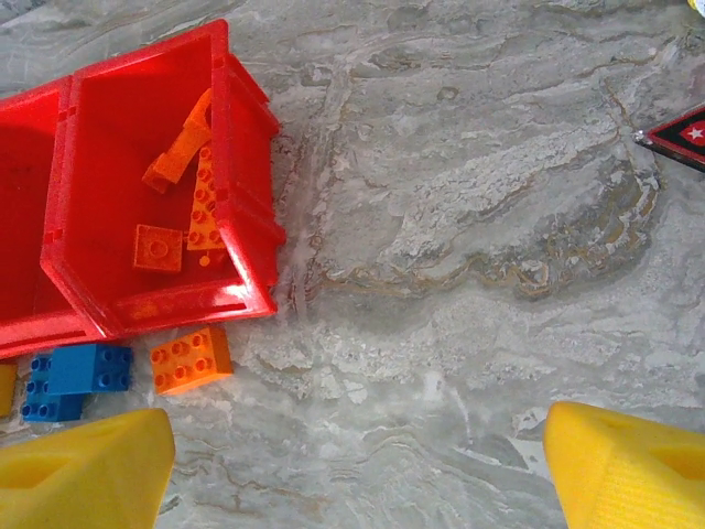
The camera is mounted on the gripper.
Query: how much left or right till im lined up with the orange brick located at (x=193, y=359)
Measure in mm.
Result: left: 105 millimeters
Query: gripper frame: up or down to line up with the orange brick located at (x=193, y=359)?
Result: down
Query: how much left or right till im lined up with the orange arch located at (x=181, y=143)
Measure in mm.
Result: left: 127 millimeters
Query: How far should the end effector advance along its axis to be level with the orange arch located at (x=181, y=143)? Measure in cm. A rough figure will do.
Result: around 25 centimeters
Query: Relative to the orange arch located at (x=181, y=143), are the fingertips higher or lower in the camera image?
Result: lower
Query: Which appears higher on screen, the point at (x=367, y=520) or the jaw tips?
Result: the jaw tips
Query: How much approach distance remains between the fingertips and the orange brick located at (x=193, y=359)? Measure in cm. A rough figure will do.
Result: around 16 centimeters
